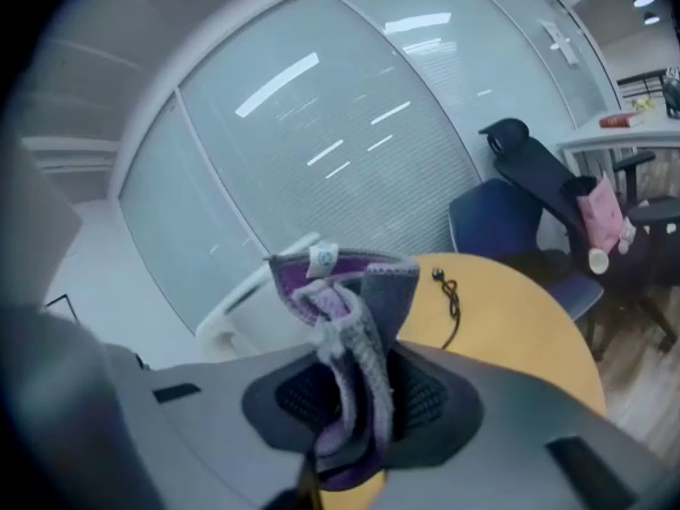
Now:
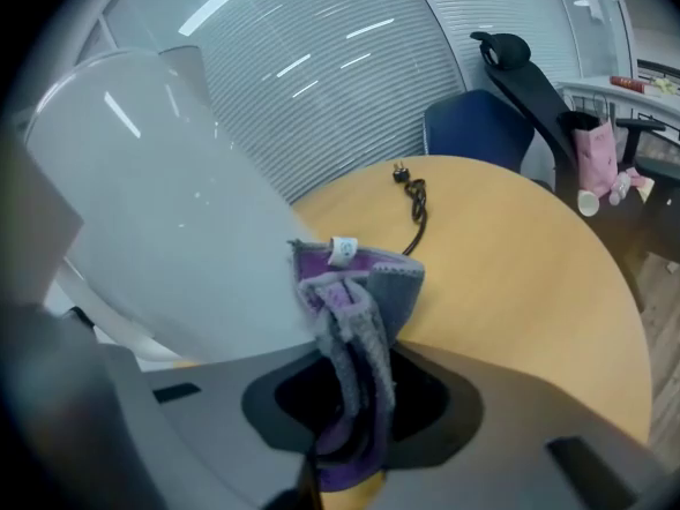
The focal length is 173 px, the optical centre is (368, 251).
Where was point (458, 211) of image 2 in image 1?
[480, 309]
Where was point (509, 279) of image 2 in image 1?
[509, 355]
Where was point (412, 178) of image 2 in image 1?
[446, 278]
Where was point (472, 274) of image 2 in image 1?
[488, 353]
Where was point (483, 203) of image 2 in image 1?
[496, 302]
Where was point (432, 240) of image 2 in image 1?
[463, 331]
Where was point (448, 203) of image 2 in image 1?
[473, 302]
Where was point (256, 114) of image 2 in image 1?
[316, 210]
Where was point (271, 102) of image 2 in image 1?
[328, 201]
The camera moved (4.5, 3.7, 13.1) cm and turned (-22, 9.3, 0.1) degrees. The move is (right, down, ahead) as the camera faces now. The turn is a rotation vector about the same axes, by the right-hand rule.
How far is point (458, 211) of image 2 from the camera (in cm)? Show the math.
In image 1: (480, 309)
Lens distortion: too large to triangulate
Estimated depth ≈ 19.7 cm
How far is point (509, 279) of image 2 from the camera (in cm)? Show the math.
In image 1: (509, 355)
Lens distortion: too large to triangulate
Estimated depth ≈ 11.7 cm
